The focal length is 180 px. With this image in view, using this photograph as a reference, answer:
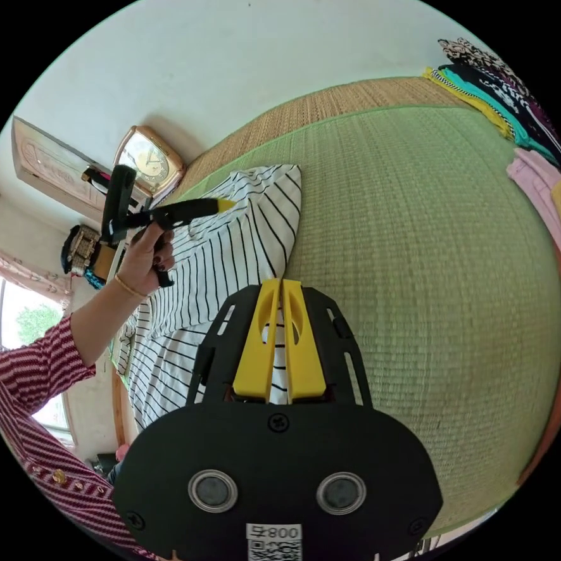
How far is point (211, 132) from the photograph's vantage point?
51.4 centimetres

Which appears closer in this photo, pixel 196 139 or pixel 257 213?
pixel 257 213

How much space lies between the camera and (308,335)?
0.078 metres

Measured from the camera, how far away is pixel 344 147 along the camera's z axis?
227 mm

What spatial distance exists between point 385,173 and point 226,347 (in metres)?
0.257

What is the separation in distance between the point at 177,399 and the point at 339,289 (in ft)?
0.979

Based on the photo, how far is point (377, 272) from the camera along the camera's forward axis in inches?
6.21

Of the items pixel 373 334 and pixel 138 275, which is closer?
pixel 373 334

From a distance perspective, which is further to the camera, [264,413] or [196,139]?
[196,139]

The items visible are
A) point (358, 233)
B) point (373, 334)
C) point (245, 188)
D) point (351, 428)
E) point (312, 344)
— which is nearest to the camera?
point (351, 428)

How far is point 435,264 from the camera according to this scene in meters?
0.128

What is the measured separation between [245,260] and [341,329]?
7.24 inches

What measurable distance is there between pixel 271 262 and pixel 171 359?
9.87 inches

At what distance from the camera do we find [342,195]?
0.205 meters

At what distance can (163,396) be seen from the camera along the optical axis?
237mm

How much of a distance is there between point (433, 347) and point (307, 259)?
0.520 feet

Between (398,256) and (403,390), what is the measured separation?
0.126 metres

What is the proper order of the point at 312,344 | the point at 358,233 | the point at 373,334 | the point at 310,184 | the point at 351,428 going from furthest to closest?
the point at 310,184 > the point at 358,233 > the point at 373,334 > the point at 312,344 > the point at 351,428

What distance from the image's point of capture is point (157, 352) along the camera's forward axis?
0.301 m

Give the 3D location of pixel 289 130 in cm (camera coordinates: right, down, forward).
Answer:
(2.1, -34.7, 32.1)

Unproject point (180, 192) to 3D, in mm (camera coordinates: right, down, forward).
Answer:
(-383, -340, 567)

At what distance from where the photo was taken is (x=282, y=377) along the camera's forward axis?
0.171m

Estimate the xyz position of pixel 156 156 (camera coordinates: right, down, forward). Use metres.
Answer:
(-0.537, -0.537, 0.538)
